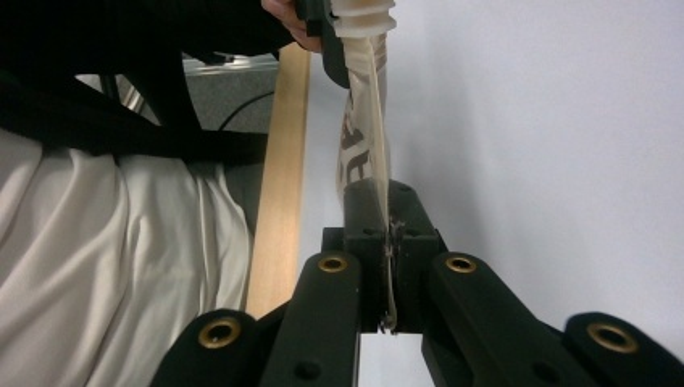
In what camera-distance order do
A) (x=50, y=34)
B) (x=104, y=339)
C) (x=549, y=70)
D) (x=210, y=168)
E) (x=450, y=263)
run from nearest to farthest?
(x=450, y=263) → (x=104, y=339) → (x=50, y=34) → (x=549, y=70) → (x=210, y=168)

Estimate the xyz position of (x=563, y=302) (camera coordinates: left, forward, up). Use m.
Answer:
(-0.180, 0.282, -0.089)

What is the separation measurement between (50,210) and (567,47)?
556mm

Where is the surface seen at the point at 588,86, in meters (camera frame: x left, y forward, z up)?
(-0.273, 0.386, 0.119)

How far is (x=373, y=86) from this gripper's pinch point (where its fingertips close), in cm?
4.1

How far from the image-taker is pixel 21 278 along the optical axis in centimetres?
24.6

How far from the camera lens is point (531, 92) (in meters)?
0.39

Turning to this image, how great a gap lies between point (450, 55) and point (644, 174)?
0.788ft

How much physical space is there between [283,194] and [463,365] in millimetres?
335

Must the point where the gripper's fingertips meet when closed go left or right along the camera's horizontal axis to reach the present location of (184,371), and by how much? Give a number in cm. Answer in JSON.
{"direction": "left", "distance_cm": 3.1}

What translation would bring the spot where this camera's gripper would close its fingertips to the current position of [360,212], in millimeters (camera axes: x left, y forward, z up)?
(4, -19, 2)

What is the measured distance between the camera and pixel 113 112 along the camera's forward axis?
0.36 meters

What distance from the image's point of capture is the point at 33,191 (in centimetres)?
27.7

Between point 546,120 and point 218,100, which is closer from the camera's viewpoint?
point 546,120

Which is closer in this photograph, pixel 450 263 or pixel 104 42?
pixel 450 263

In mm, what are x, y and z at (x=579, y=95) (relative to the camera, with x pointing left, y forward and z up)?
(-261, 381, 106)

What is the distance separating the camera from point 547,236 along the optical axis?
310mm

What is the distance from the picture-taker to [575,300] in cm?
28.1

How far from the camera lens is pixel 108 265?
11.39 inches

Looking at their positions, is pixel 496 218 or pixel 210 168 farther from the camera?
pixel 210 168

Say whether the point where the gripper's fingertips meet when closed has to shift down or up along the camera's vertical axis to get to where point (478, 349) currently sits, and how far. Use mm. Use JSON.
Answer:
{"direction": "down", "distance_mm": 18}

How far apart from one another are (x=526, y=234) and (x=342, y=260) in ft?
0.95

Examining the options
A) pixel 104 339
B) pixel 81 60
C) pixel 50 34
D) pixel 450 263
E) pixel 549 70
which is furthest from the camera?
pixel 549 70

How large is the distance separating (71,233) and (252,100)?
107.3cm

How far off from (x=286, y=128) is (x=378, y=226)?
1.204ft

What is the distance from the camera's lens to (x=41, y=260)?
10.13 inches

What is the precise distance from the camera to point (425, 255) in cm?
8.1
